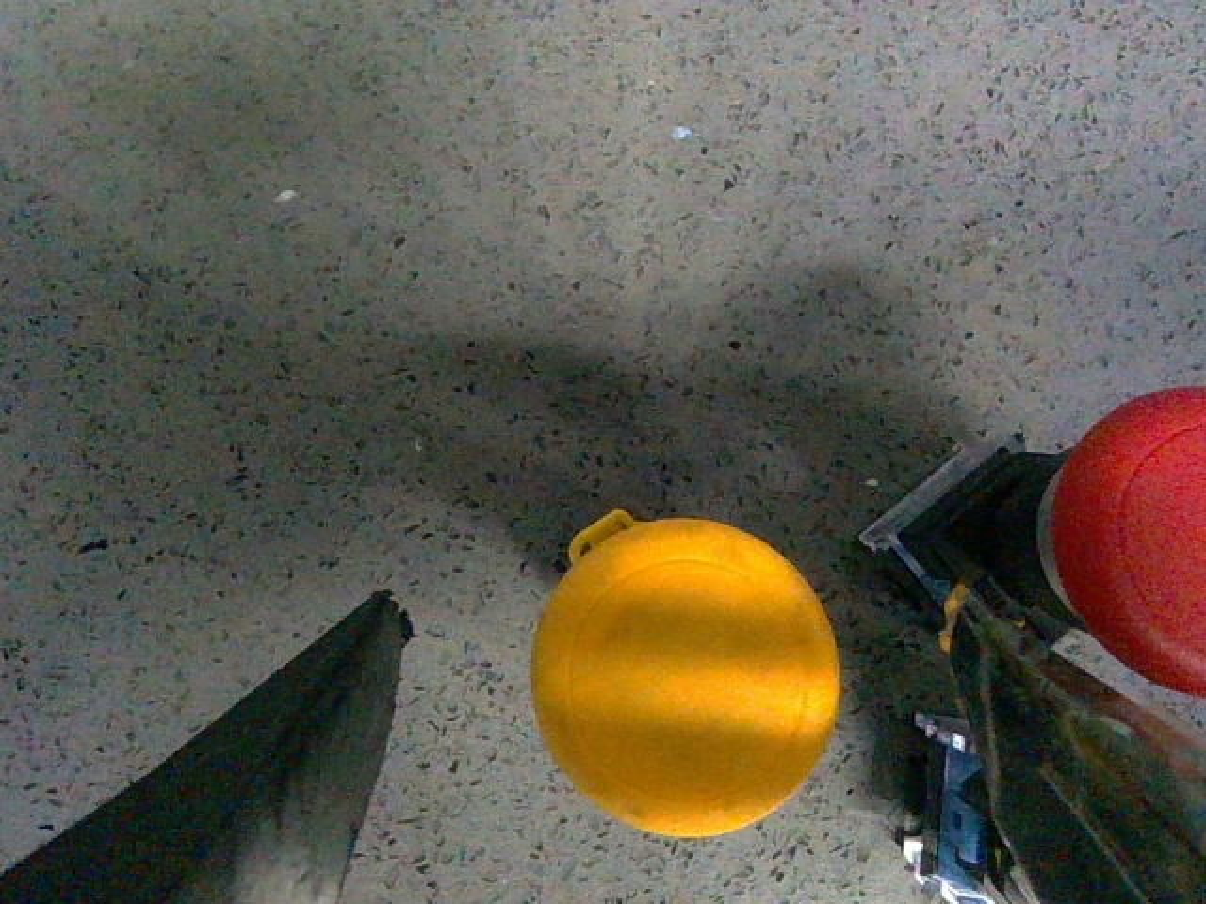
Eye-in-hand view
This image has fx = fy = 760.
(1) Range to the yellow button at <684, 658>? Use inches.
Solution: about 3.5 inches
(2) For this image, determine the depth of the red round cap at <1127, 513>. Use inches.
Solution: about 3.5 inches
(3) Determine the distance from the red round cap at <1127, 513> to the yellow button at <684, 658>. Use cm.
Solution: about 5.6 centimetres
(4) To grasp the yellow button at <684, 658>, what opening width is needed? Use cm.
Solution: about 3.8 centimetres
